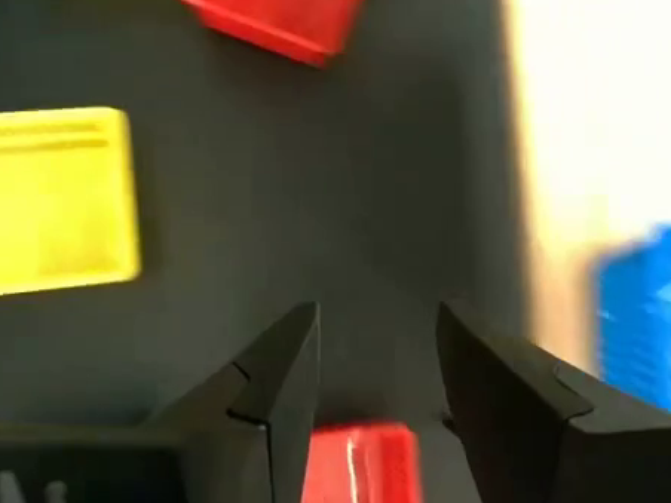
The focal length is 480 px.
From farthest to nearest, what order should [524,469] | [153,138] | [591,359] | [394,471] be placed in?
[153,138] → [394,471] → [591,359] → [524,469]

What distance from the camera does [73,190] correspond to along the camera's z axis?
1.195 feet

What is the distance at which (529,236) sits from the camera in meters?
0.259

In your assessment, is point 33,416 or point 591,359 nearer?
point 591,359

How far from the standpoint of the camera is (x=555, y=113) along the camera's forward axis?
0.263 meters

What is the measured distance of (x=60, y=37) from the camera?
37.3 centimetres

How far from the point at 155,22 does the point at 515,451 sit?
0.413 m

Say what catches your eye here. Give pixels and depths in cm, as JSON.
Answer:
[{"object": "shelf", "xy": [645, 116], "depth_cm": 26.9}, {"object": "red basket", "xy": [362, 463], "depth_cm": 36.6}]

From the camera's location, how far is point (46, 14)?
374 millimetres

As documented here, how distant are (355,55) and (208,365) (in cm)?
27.6

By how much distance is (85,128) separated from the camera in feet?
1.087

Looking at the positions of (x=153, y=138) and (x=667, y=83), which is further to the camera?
(x=153, y=138)

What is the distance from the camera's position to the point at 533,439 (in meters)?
0.067

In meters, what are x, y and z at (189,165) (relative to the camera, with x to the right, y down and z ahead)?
(-0.113, -0.067, 0.378)

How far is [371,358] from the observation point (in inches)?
15.08

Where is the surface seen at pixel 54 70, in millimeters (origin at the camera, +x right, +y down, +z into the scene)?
(-215, -139, 371)

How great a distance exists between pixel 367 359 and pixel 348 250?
8.8 centimetres

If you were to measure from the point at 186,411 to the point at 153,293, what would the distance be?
327 millimetres
